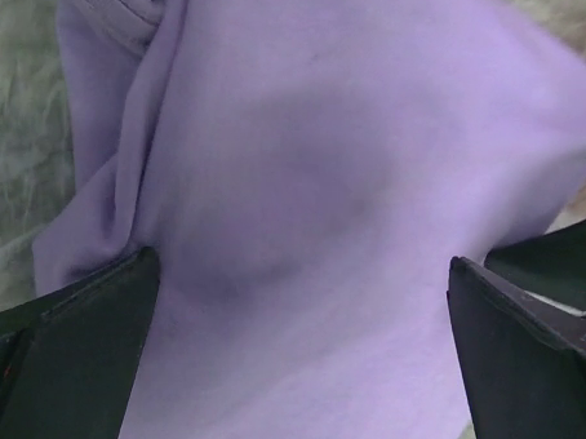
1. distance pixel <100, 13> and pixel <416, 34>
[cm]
10.5 cm
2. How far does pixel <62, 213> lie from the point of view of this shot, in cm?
14.3 cm
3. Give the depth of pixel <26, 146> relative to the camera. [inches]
5.5 in
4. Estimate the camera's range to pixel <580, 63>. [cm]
22.7 cm
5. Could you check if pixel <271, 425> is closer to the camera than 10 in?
yes
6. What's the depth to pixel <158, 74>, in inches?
5.2 in
